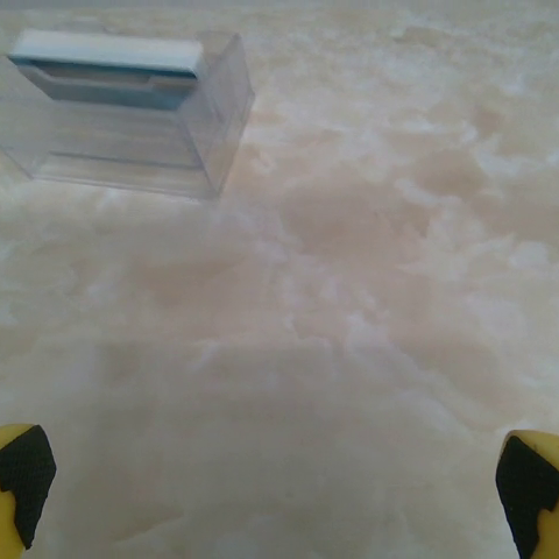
How far to the side of the end effector does the credit cards at (100, 68) lie (mm)? No need to be exact. -> left by 73mm
Along the approach direction, how far is the credit cards at (100, 68) past the fingertips (mm)? No need to be exact. -> approx. 145mm
